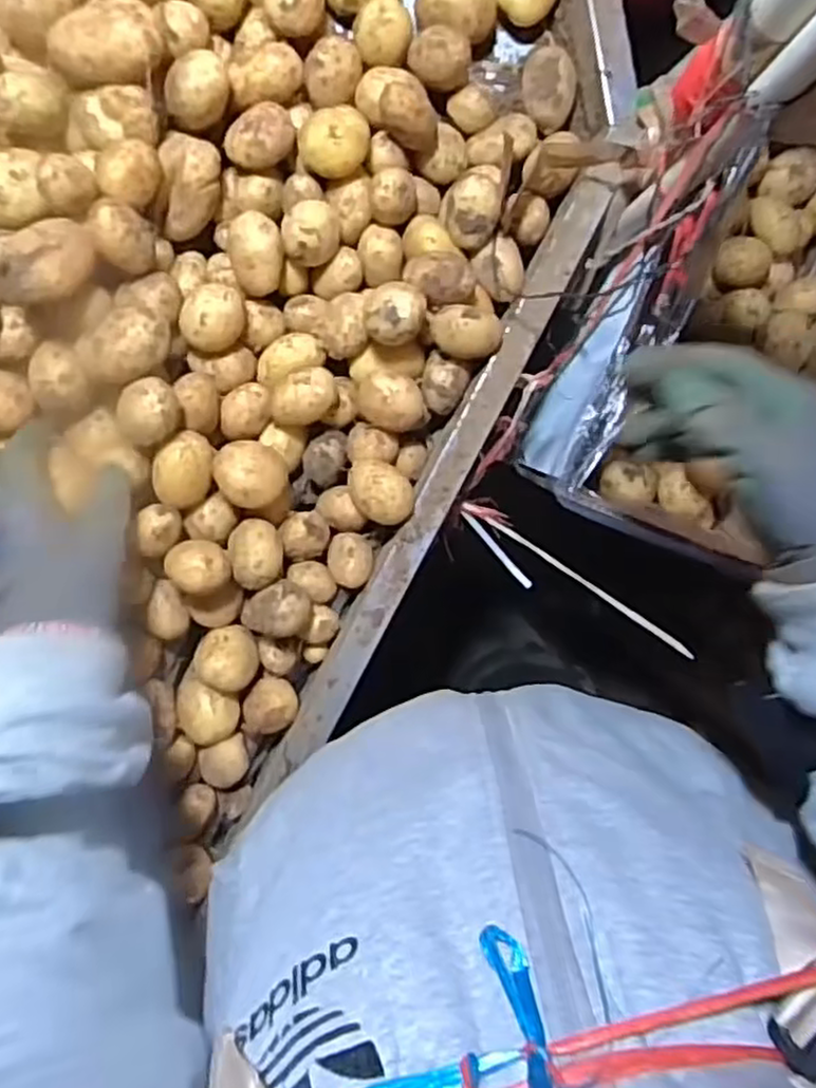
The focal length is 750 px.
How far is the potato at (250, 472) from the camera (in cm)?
53.5
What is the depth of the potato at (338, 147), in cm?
52.3
